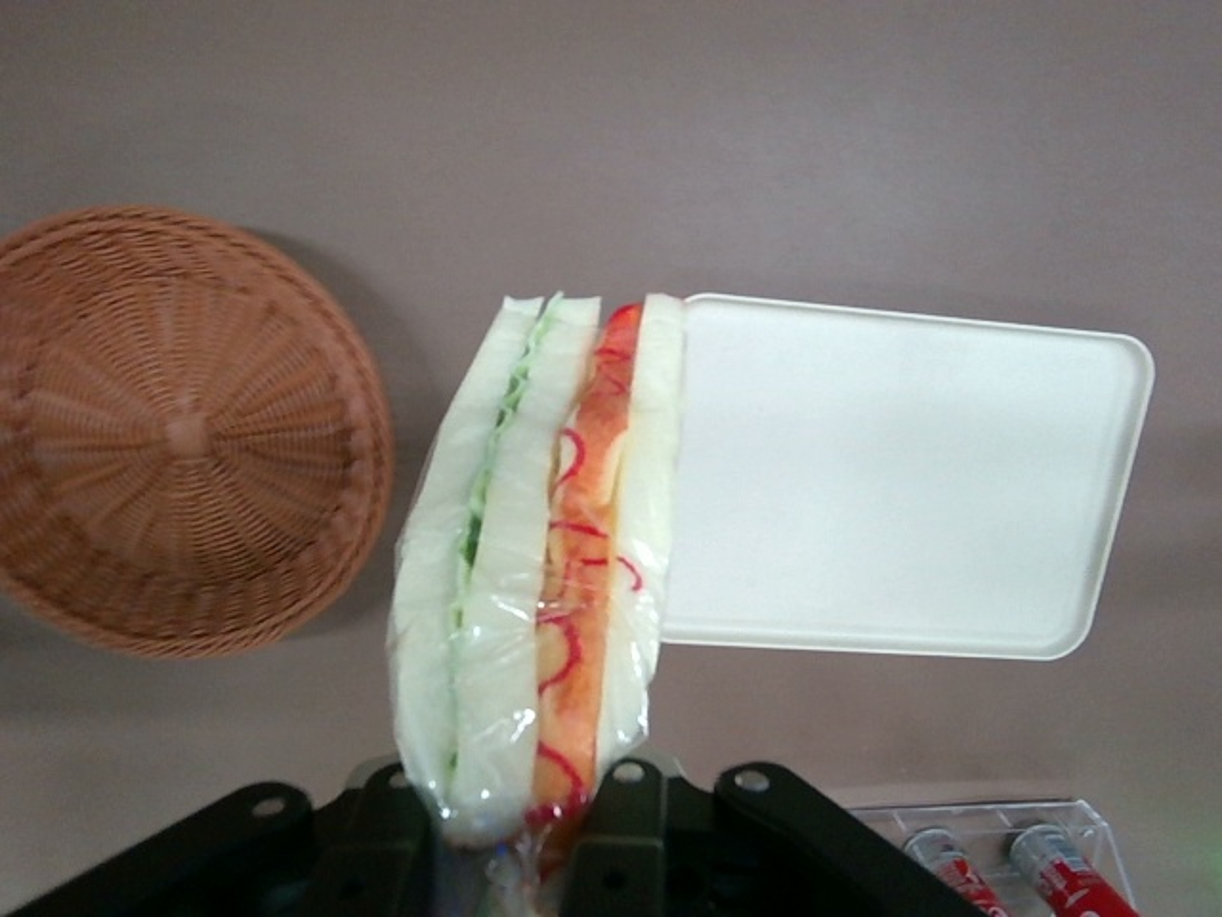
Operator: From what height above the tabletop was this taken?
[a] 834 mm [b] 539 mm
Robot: [b]
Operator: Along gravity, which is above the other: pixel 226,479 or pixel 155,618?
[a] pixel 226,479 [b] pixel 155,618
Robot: [b]
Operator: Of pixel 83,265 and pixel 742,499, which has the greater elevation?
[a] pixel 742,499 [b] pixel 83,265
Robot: [b]
